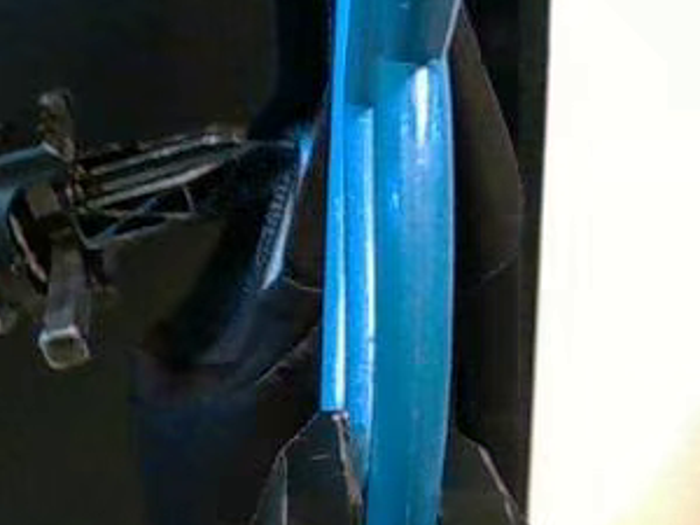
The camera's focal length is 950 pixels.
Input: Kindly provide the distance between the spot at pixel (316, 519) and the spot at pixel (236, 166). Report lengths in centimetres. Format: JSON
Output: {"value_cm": 22.8}
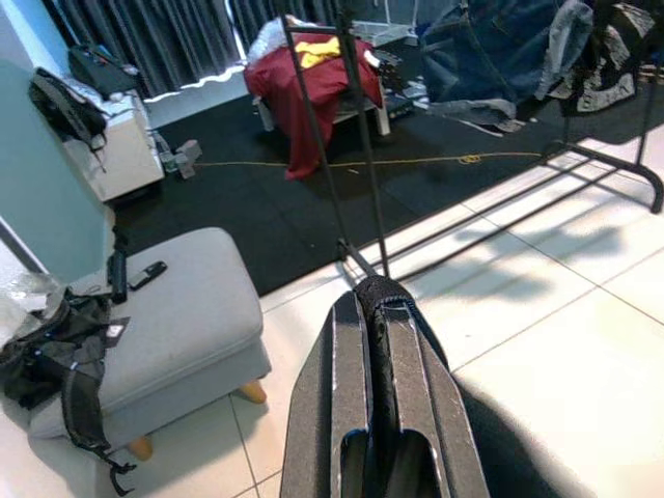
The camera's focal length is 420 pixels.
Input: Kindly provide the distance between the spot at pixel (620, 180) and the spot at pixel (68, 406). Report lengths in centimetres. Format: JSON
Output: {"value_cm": 185.7}
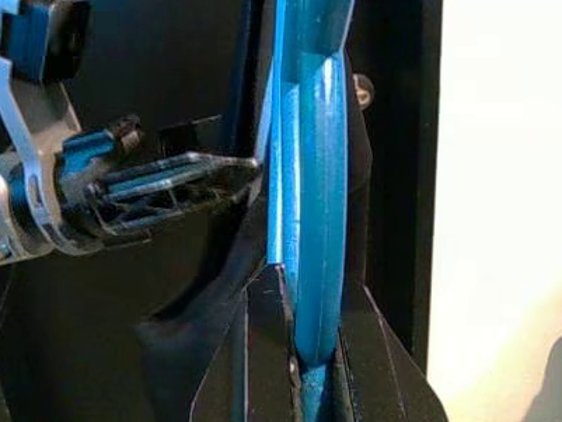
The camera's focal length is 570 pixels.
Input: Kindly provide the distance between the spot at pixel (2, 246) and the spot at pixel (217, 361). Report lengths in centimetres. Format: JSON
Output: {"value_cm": 27.2}
